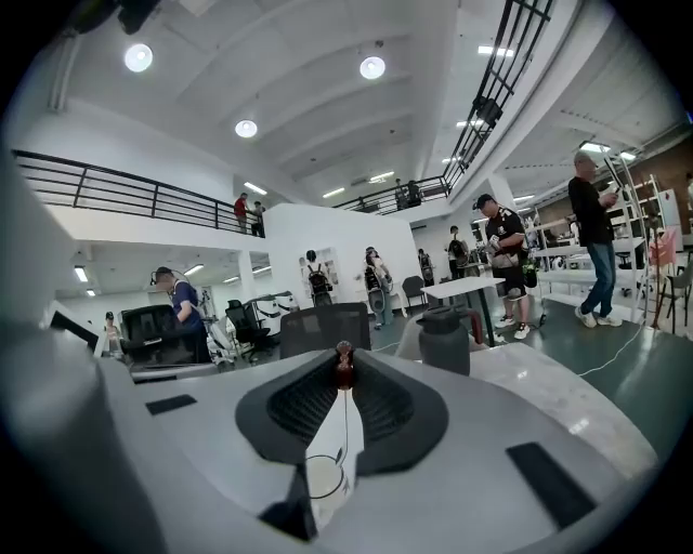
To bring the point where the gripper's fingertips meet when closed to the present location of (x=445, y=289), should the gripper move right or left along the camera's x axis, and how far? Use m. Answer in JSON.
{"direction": "right", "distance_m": 1.005}

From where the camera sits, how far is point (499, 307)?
189.0 cm

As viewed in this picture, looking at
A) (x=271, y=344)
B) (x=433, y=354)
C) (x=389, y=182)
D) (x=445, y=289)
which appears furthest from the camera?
(x=389, y=182)

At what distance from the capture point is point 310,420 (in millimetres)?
70

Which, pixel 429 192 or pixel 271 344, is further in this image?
pixel 429 192

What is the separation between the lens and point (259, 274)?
4644mm

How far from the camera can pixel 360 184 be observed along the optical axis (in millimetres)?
5683

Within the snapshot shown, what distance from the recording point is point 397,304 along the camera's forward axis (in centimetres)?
344.0

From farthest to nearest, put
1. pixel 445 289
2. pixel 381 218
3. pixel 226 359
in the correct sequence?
pixel 381 218
pixel 226 359
pixel 445 289

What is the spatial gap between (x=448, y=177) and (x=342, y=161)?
11.678ft

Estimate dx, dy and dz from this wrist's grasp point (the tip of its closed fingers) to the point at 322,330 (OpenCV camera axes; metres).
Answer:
(-0.106, 0.191, 0.589)

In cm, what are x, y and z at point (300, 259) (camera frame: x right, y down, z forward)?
(-115.9, -39.7, 392.3)

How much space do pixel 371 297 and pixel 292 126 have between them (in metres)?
5.038

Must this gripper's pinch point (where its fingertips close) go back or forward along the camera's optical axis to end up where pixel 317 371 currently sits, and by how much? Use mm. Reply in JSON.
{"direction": "back", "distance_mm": 24}

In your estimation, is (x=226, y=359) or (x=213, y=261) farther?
(x=213, y=261)

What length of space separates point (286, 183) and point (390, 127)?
157.46 inches

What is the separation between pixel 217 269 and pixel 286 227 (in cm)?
256.0

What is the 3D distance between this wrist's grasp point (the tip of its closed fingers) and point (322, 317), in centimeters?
63.6

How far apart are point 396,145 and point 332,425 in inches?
261.96

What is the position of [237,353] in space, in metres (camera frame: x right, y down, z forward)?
(-2.185, 1.553, 2.722)

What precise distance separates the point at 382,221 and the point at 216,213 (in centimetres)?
387.0

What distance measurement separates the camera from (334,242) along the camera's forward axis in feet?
12.154

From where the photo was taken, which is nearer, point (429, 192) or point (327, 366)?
point (327, 366)

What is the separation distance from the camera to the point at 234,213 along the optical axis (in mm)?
3616

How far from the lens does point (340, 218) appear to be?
11.989ft

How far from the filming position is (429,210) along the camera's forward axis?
13.435 ft

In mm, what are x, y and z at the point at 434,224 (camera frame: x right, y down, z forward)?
(2531, -1480, 4338)
